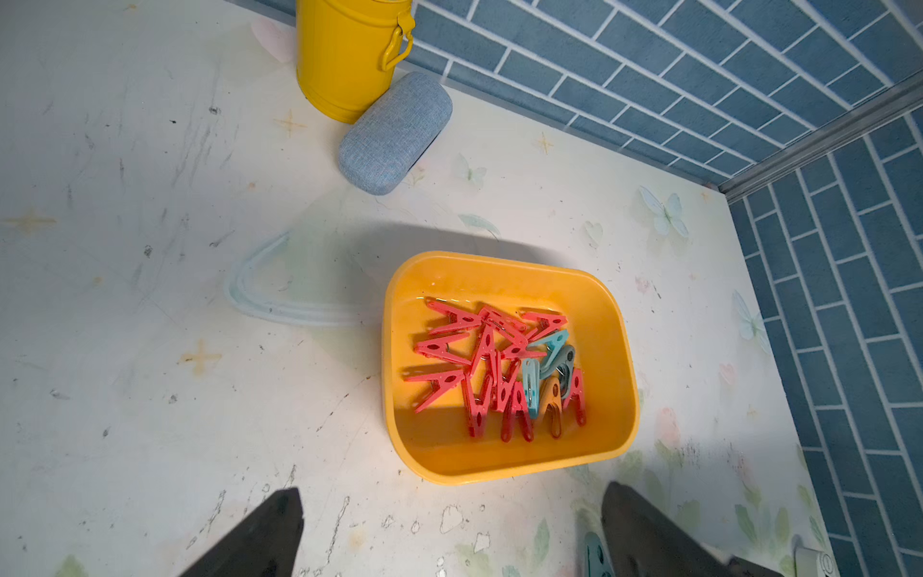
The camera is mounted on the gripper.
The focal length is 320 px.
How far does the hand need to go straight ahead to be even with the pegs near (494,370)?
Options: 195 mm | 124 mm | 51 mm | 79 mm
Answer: 195 mm
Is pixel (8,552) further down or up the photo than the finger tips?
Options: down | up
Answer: down
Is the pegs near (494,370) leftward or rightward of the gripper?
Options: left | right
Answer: right
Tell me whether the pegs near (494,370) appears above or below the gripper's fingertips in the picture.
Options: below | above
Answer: above
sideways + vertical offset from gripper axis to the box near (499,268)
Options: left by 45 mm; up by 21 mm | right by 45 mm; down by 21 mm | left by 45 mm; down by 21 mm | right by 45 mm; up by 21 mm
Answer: right by 45 mm; down by 21 mm
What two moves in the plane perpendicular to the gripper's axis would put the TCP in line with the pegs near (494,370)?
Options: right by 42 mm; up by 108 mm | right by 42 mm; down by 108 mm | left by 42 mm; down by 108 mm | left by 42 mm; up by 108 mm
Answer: right by 42 mm; down by 108 mm
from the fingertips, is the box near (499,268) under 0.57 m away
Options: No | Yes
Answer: Yes
